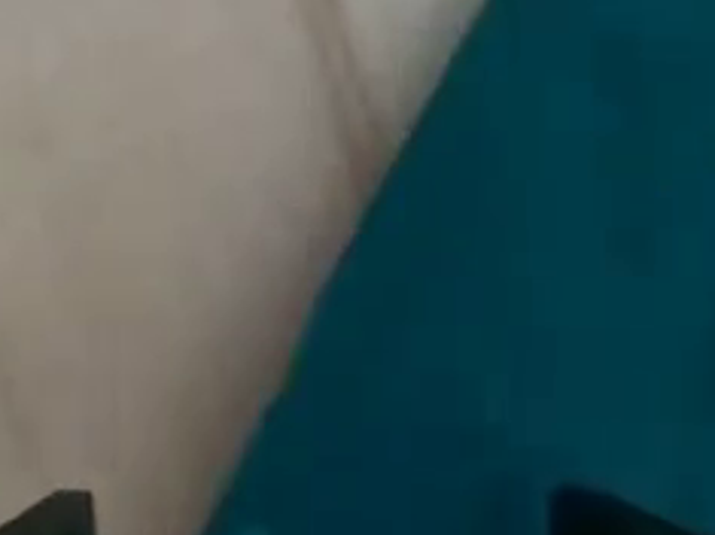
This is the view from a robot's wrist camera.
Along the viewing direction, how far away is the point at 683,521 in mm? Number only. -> 128
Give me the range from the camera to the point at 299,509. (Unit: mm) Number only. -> 119
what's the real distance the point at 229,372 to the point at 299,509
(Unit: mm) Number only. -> 19
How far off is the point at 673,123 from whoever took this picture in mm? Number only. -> 126
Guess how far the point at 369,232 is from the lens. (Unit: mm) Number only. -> 121
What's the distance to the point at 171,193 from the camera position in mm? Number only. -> 117
